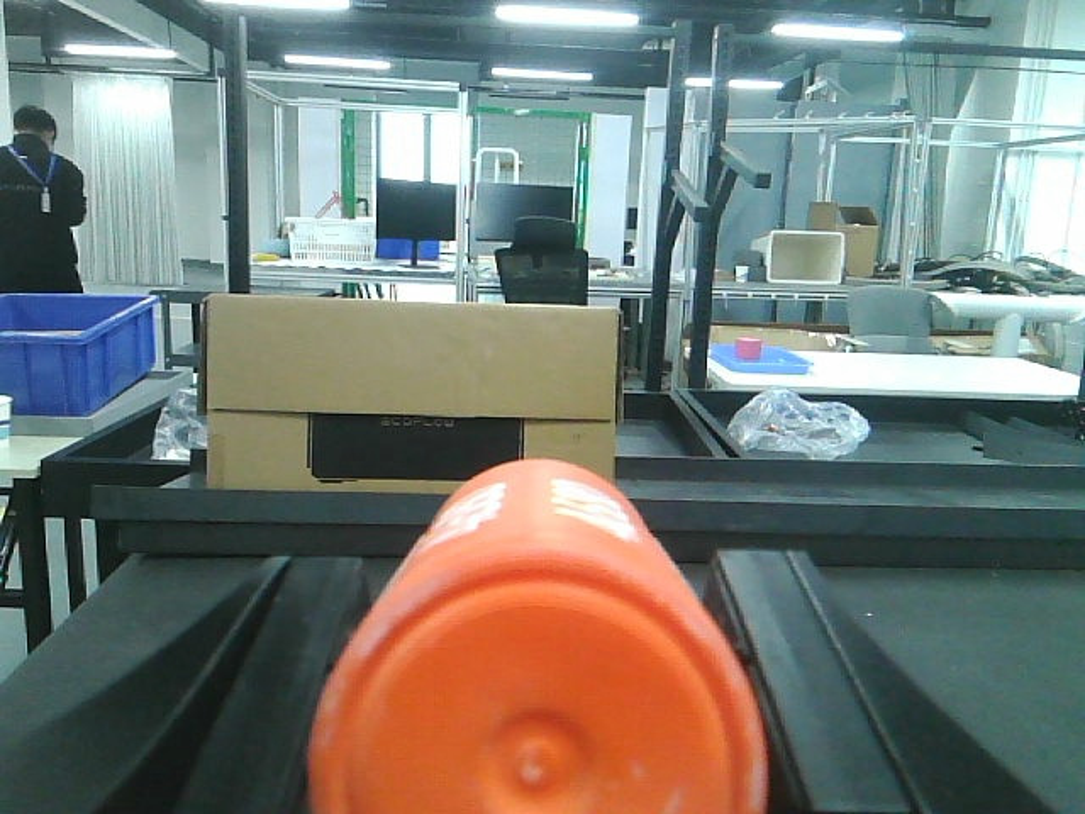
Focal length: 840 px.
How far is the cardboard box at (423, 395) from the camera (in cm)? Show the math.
Physical span ≈ 45.0 cm
Edges: (206, 391), (618, 399)
Span in pixels = √((618 - 206)² + (399 - 391)²) = 412 px
Distance = focal length · physical span / span in pixels = 840 · 45.0 / 412 = 91.7 cm
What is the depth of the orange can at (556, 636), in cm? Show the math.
Physical span ≈ 3.6 cm
Edges: (355, 636), (723, 636)
Span in pixels = 723 - 355 = 368 px
Distance = focal length · physical span / span in pixels = 840 · 3.6 / 368 = 8.2 cm
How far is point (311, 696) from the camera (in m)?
0.08
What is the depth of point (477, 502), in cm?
11.2
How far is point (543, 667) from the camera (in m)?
0.08
